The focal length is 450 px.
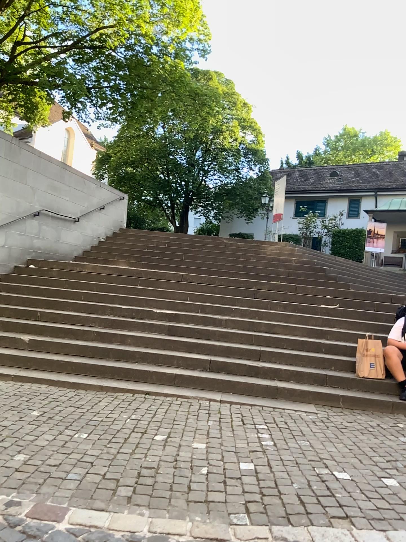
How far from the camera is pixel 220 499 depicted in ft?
8.86

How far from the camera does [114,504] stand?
256 centimetres

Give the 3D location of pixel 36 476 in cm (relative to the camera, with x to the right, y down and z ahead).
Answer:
(-104, 132, 281)

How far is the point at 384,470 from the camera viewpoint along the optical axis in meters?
3.29

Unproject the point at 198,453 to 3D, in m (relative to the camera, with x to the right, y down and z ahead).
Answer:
(-0.03, 1.40, 3.34)

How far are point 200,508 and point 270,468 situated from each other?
76 centimetres

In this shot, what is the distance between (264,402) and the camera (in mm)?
4797

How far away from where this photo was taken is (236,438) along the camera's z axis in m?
3.69

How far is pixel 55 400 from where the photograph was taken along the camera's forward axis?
4344mm

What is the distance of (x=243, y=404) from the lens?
468 cm

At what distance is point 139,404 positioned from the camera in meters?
4.45

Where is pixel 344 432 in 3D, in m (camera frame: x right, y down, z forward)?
(1.29, 1.50, 4.05)

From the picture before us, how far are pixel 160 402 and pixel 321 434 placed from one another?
1597 millimetres

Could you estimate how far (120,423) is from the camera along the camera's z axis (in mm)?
3846
